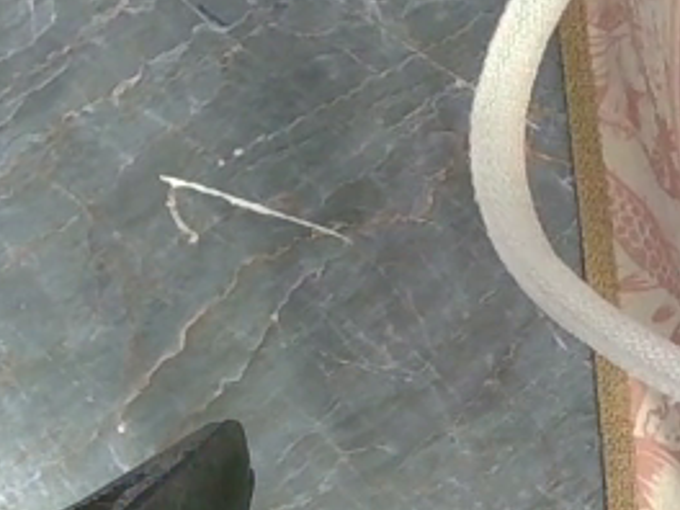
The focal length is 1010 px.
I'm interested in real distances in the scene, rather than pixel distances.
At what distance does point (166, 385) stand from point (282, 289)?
5.1 centimetres

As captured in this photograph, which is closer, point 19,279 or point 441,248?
point 19,279

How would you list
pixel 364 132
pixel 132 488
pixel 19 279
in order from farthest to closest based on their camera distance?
pixel 364 132, pixel 19 279, pixel 132 488

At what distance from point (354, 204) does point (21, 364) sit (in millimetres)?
125

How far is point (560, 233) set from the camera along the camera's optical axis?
1.284 ft

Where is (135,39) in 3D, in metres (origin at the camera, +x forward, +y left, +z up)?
(0.369, 0.069, 0.074)

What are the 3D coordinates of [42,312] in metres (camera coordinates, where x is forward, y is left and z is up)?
(0.352, 0.097, -0.020)

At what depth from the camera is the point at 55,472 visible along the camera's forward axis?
34.6 centimetres

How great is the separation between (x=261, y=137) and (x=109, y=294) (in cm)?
7.6

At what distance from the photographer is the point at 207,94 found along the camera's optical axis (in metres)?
0.371

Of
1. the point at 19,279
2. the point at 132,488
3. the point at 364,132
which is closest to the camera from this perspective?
the point at 132,488

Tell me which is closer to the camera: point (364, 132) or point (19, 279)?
point (19, 279)

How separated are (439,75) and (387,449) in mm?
143

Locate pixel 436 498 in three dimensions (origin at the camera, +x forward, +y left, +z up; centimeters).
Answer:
(36.9, -3.6, -9.0)

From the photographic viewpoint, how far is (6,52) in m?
0.360

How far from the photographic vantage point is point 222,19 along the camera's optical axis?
0.376 meters

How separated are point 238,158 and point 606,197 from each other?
142 millimetres

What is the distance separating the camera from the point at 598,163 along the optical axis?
0.393m

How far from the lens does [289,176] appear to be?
0.374 meters

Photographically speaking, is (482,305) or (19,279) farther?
(482,305)

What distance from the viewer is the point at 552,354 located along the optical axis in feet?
1.260

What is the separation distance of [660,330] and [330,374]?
4.84 inches

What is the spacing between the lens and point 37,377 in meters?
0.349
